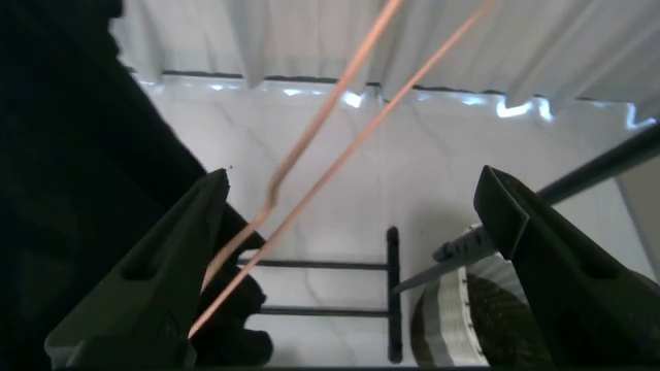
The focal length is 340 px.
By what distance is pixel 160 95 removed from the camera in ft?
4.200

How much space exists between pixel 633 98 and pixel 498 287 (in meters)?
1.093

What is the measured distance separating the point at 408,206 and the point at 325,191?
295 millimetres

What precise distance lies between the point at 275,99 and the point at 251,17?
312 mm

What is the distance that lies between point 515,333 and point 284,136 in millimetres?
965

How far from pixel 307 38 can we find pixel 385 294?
2.948 feet

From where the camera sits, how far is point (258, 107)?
128.3 cm

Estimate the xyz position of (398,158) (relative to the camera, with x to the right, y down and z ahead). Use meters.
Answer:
(0.259, -0.103, 1.234)

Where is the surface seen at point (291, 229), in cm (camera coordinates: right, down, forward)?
(-12.2, 14.3, 111.9)

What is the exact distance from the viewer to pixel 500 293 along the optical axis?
923 mm

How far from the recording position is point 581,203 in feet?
3.980

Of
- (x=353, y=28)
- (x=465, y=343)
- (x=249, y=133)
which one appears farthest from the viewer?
(x=249, y=133)

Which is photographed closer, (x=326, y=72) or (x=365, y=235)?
(x=365, y=235)

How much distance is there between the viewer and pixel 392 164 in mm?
1223

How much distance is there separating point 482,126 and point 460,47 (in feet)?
1.076

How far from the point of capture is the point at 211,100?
1.281m

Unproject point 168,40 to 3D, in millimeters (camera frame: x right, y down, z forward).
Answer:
(-565, -516, 1176)

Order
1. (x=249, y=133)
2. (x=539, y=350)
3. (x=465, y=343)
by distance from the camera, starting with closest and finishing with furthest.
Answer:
(x=465, y=343) → (x=539, y=350) → (x=249, y=133)

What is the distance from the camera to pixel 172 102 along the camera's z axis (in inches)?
49.97

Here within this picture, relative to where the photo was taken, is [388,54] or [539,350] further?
[388,54]

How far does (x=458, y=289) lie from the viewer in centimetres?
63.2

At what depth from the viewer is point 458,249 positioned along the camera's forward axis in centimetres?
56.0

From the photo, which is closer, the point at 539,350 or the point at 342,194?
the point at 539,350
